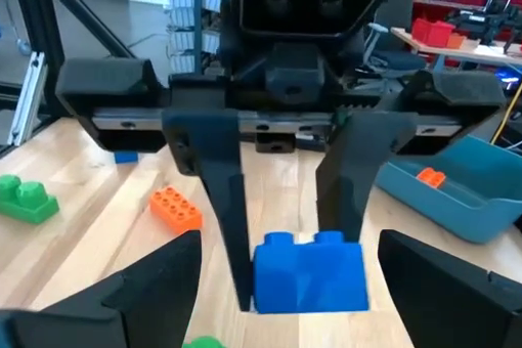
- Between the green block near (22, 201) and the blue block near (310, 276), which one has the shorter length in reality? Answer in JSON.
- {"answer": "blue block"}
- Going by the photo, to move the orange block near (171, 208) to where the blue block near (310, 276) is, would you go right or left? Answer in JSON.
- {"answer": "right"}
- For the blue block near (310, 276) to end up at the green block near (22, 201), does it shift right or left? Answer in JSON.
- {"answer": "left"}
- Toward the orange block near (171, 208): does the blue block near (310, 276) go closer to the camera or farther from the camera? Answer in JSON.
- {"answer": "farther"}
- Relative to the photo, should the blue block near (310, 276) be pushed down or up so it arrives at the green block near (22, 201)? Answer in JSON.
- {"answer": "up"}
